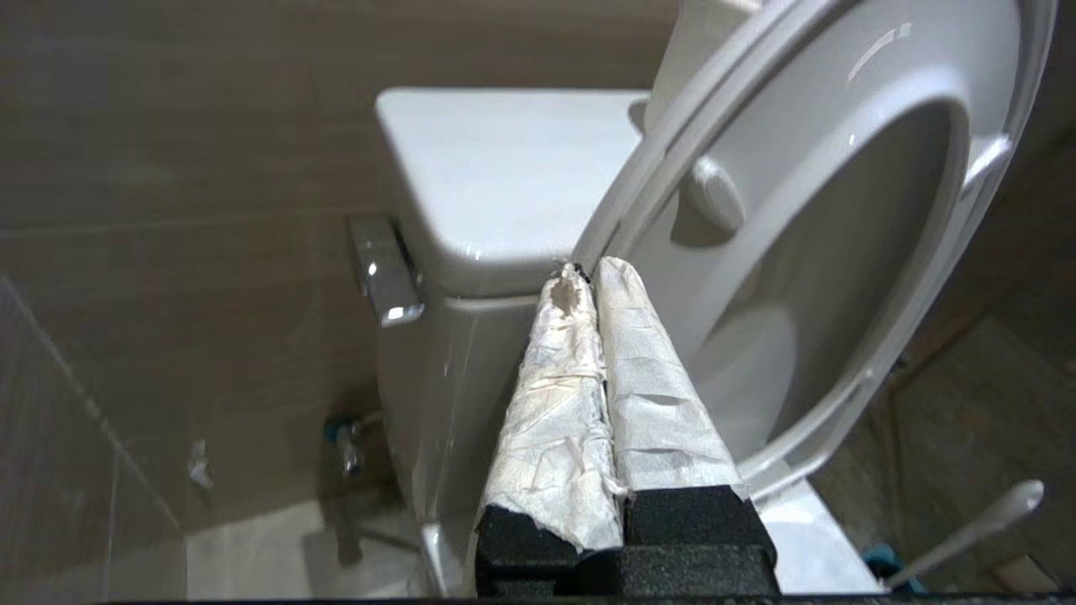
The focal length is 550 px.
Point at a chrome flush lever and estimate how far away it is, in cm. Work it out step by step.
Position in the image: (386, 273)
Endpoints: (360, 277), (405, 259)
Span in the image = √((405 − 360)² + (277 − 259)²) = 48 px
Physical span ≈ 2.6 cm
Depth = focal length × physical span ÷ span in the image = 550 × 2.6 ÷ 48 = 29.8 cm
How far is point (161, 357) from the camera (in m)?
0.567
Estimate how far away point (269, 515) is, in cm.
87.7
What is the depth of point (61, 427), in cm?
49.9
